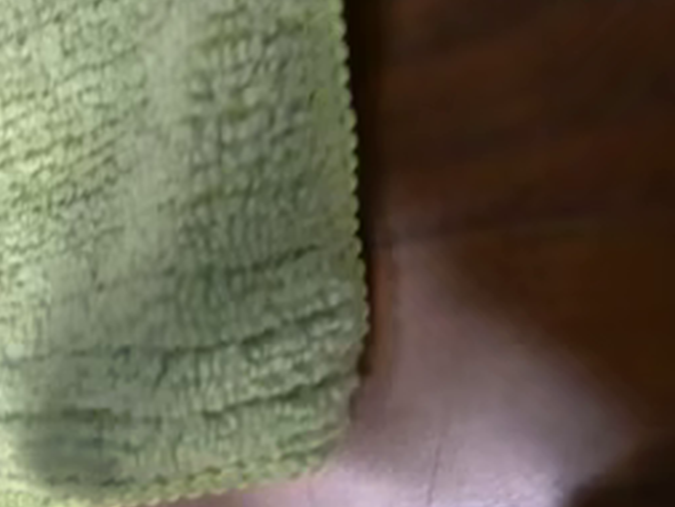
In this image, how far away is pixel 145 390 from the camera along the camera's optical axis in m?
0.098

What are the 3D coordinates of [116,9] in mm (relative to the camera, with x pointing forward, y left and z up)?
(102, 26, 29)

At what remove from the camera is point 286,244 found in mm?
94

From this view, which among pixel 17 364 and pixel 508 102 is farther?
pixel 17 364

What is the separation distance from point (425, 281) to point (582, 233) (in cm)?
1.7

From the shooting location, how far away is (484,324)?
9.7cm

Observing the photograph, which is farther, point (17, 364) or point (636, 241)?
point (17, 364)

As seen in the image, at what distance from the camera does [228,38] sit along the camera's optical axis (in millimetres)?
92

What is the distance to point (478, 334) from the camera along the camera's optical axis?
3.85 inches

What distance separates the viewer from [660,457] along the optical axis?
0.306 feet

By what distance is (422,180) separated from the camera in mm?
97

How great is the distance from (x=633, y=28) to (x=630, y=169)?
0.043 ft

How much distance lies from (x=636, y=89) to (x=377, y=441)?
0.048 metres

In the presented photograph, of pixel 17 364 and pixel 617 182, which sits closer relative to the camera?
pixel 617 182

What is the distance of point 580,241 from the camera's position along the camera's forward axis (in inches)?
3.64

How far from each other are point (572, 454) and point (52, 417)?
6.2 centimetres

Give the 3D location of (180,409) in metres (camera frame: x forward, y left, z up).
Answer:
(0.096, 0.018, -0.018)

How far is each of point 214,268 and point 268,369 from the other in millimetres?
13

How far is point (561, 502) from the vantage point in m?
0.098

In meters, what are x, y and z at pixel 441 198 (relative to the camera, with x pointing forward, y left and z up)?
(0.097, -0.011, 0.006)
